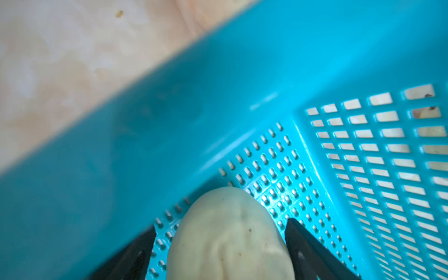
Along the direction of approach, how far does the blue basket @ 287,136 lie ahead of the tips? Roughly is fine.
Roughly 6 centimetres
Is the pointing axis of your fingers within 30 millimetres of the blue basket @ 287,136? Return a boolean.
False
